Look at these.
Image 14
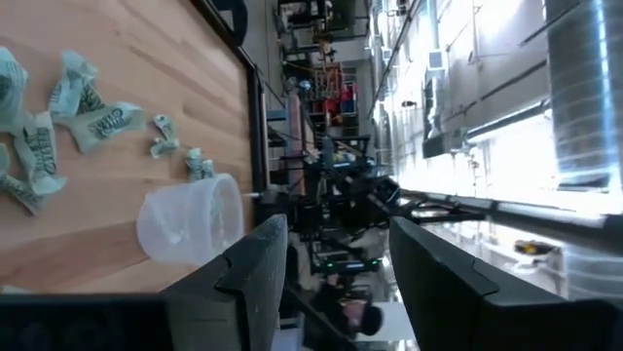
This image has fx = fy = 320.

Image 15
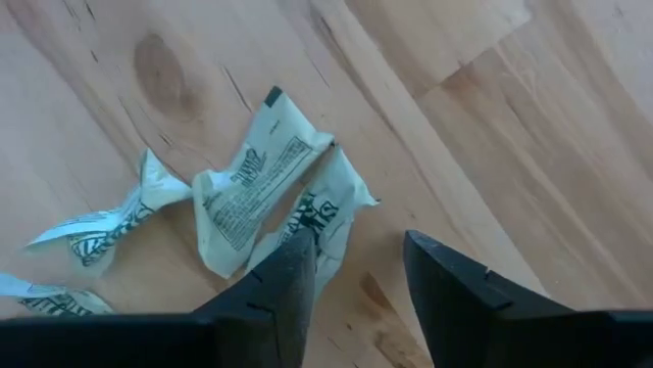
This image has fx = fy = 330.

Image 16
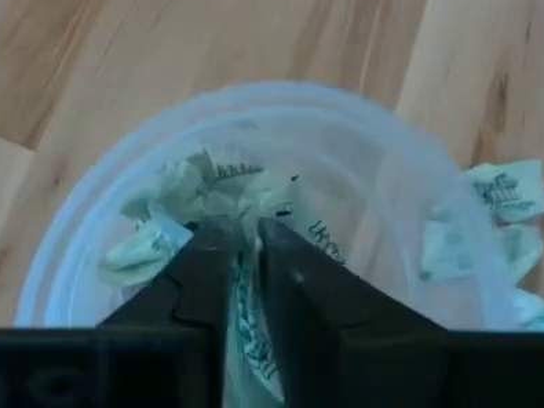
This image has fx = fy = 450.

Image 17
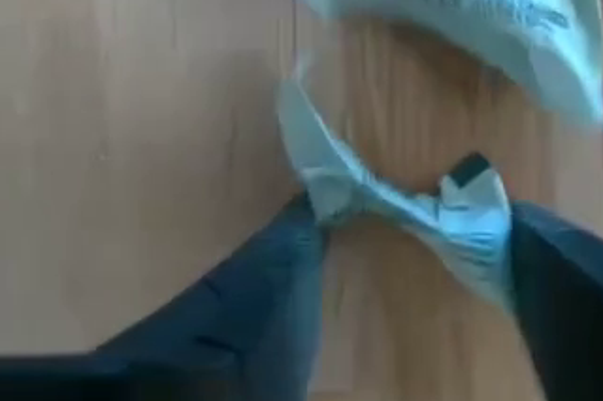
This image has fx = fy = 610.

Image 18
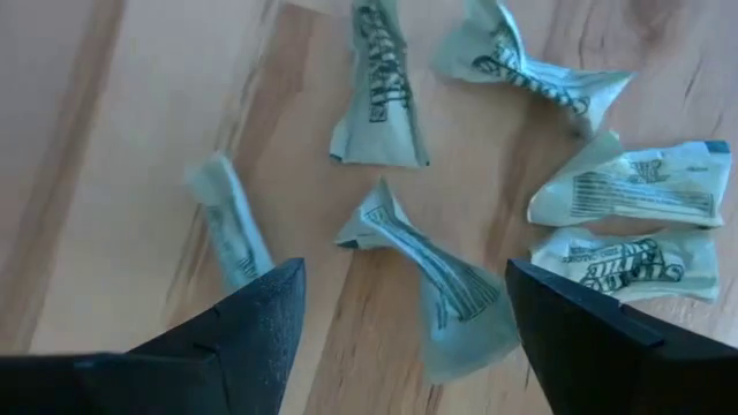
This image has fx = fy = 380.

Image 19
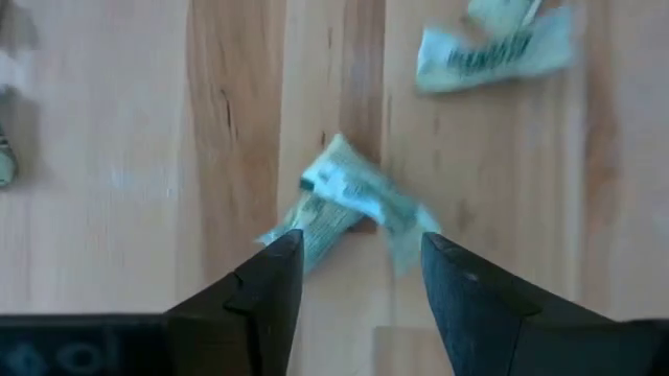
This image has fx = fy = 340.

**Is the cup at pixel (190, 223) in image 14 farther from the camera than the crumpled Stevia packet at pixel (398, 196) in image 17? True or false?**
True.

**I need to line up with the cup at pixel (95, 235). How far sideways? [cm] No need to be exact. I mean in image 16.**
5 to the left

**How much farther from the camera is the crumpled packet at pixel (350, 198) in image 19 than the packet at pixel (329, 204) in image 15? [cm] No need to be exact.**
2

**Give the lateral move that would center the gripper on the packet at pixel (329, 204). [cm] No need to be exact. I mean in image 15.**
1 to the left

